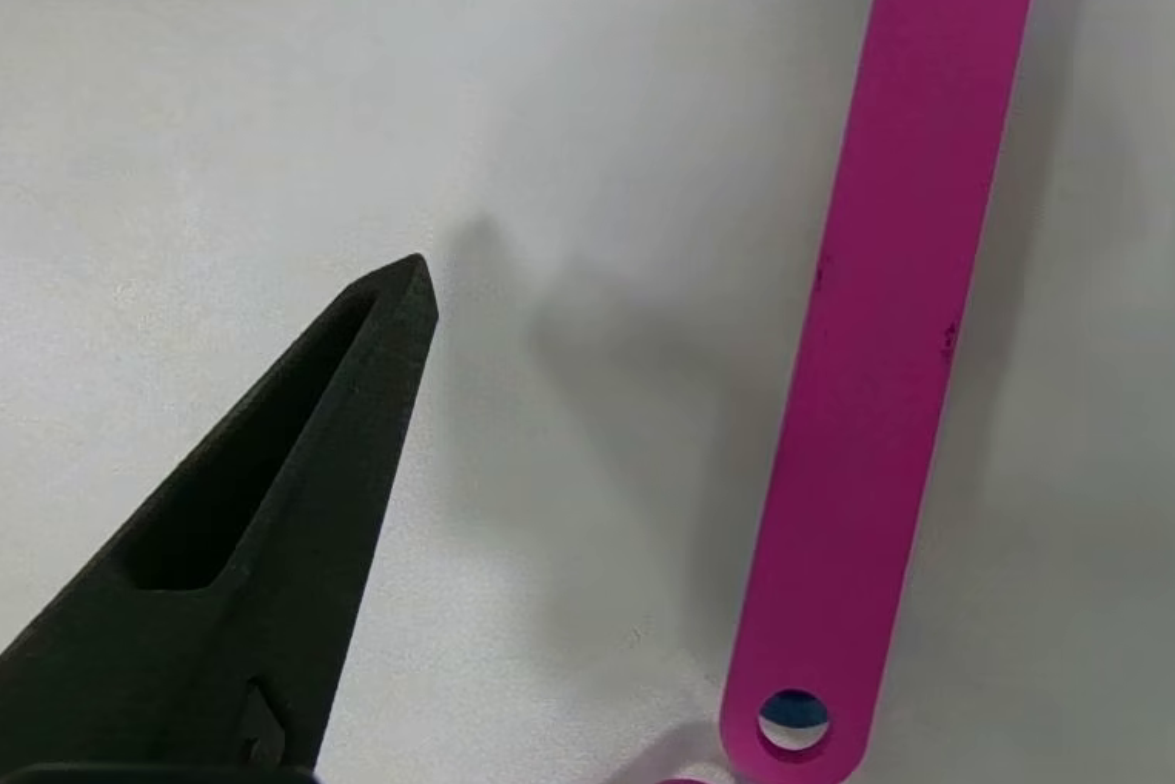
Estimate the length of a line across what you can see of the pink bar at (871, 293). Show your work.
Real size ≈ 1.9 cm
Edge pixels: (813, 281), (962, 313)
Size in pixels = sqrt((962 - 813)^2 + (313 - 281)^2) = 152 px
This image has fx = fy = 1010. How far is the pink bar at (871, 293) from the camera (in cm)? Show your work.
Depth = focal length * real size / size in pixels = 1010 * 1.9 / 152 = 12.6 cm
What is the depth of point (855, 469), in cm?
12.7
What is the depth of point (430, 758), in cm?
14.3
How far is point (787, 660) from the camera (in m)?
0.128
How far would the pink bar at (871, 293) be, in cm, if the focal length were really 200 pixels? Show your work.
Depth = focal length * real size / size in pixels = 200 * 1.9 / 152 = 2.5 cm
